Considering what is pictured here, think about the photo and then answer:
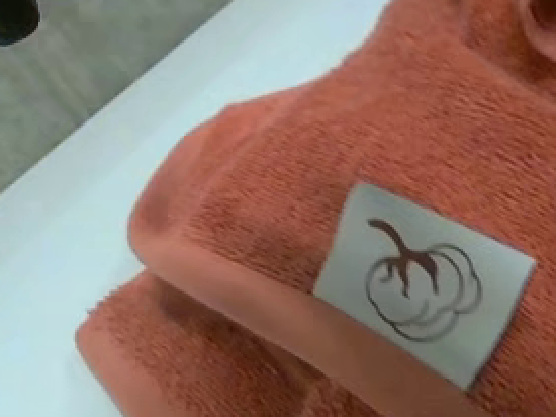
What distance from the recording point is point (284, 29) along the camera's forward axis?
2.110 ft

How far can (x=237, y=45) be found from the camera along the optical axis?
2.175ft

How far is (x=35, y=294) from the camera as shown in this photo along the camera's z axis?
0.494 metres

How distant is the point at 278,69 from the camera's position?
58.9cm

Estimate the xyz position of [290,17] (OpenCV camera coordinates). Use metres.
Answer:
(0.010, -0.158, 0.660)

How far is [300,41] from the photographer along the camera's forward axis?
0.612 m

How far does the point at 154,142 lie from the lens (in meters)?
0.584

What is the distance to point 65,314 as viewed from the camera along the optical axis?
457 millimetres

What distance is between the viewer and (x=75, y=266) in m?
0.496

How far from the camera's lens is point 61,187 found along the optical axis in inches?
23.72
